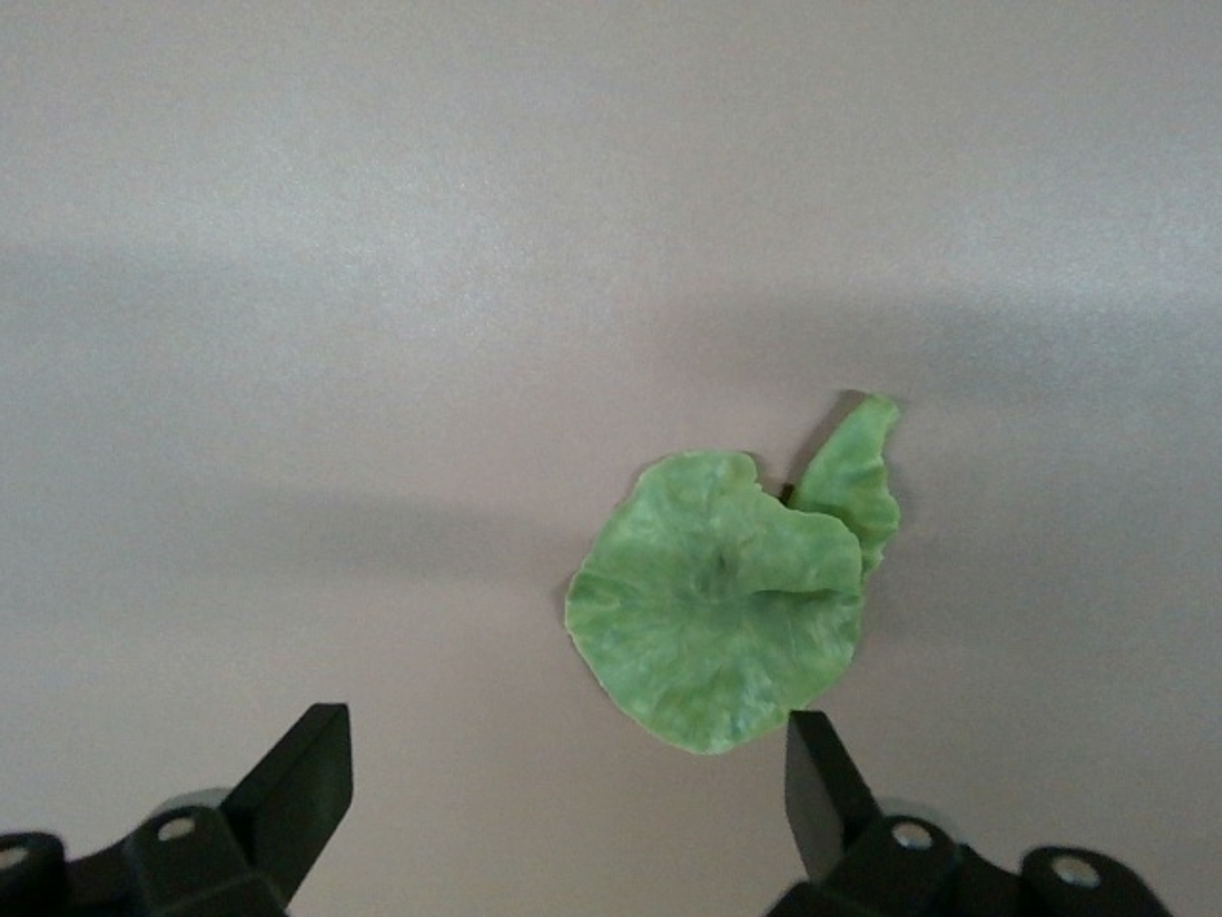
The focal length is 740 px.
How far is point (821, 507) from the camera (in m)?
0.26
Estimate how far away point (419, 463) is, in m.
0.28
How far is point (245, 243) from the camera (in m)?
0.27
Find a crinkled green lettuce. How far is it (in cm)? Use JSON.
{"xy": [715, 600], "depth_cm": 27.8}
